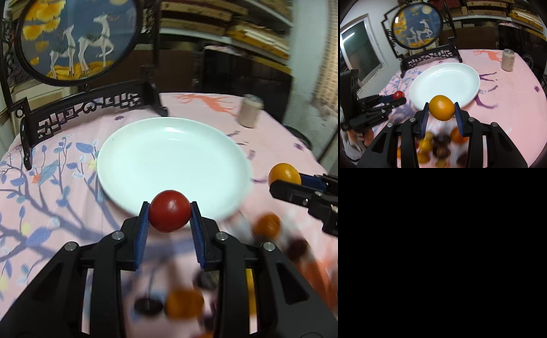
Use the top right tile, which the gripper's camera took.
- the spot at pixel (408, 67) to the pink tablecloth at (508, 98) straight line: 23 in
- range to the pink tablecloth at (508, 98): 7 in
- which farther the black stand at (419, 25) vs the spot at pixel (469, 123): the black stand at (419, 25)
- distance to the spot at pixel (408, 67) minus distance to the spot at pixel (401, 87): 5 in
- the spot at pixel (391, 43) depth (from camera): 15 in
- the spot at pixel (438, 54) or the spot at pixel (438, 27) in front: the spot at pixel (438, 27)
- the spot at pixel (478, 37) distance from lens: 33 in
